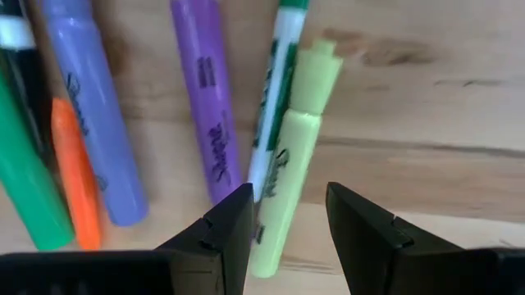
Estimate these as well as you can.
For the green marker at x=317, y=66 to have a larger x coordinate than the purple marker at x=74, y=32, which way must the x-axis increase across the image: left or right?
Right
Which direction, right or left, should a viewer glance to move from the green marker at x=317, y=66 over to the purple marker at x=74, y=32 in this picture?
Left
